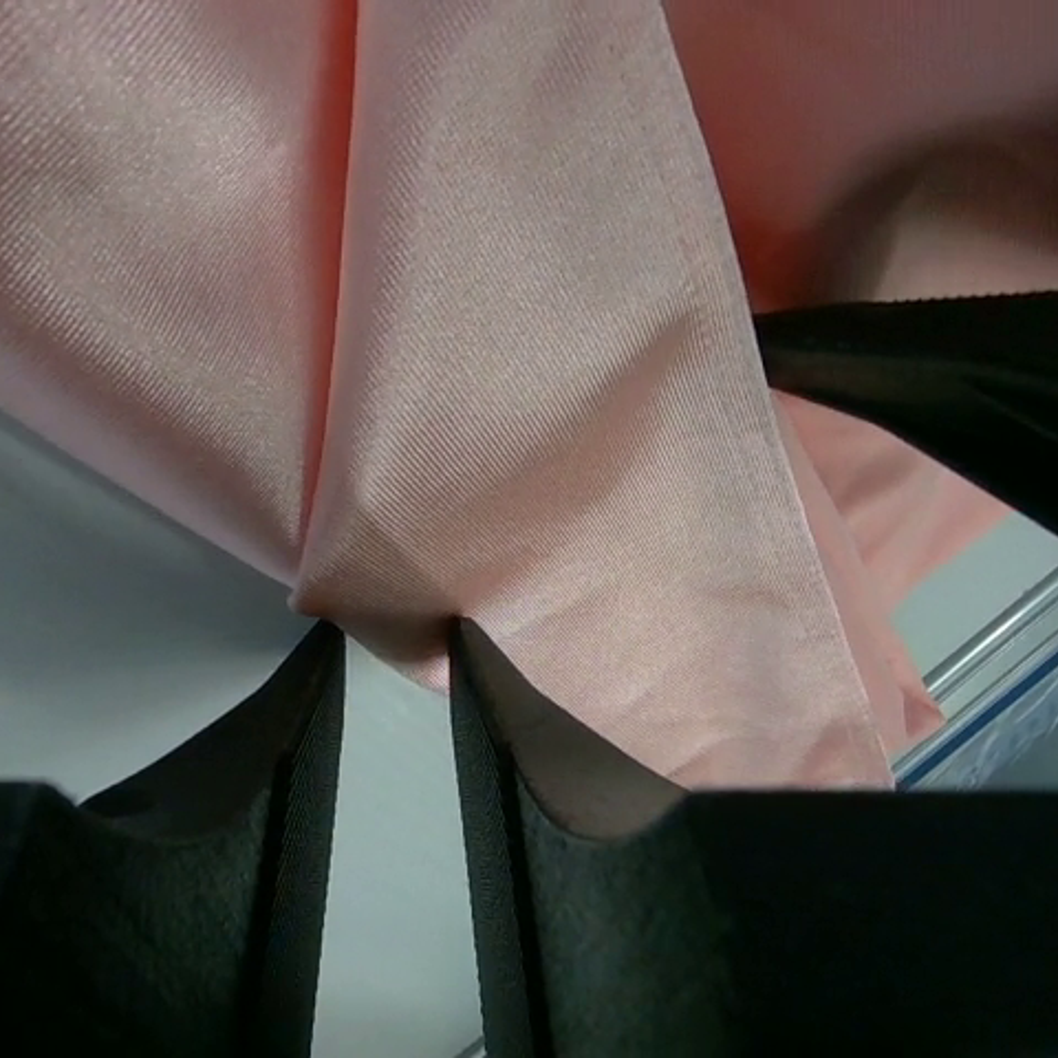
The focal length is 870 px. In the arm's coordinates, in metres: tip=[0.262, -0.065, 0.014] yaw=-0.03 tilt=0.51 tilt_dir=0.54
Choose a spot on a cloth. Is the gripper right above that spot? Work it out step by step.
Cloth: at (369, 281)
Where the gripper would land: (392, 639)
Offset right in the image ≈ -0.006 m
Offset up in the image ≈ 0.066 m
Image right, in the arm's axes = (cos(yaw), sin(yaw)) = (cos(-0.03), sin(-0.03)) = (1.000, -0.030)
Image up, in the arm's axes = (-sin(yaw), cos(yaw)) = (0.030, 1.000)
Move = offset right * image right + offset up * image up = -0.006 * (1.000, -0.030) + 0.066 * (0.030, 1.000) = (-0.004, 0.066) m
New position = tip + move = (0.262, -0.065) + (-0.004, 0.066) = (0.258, 0.001) m
Distance to move = sqrt((-0.004)^2 + 0.066^2) = 0.066 m
Lined up (within 0.02 m)? 0.066 >= 0.02, so no
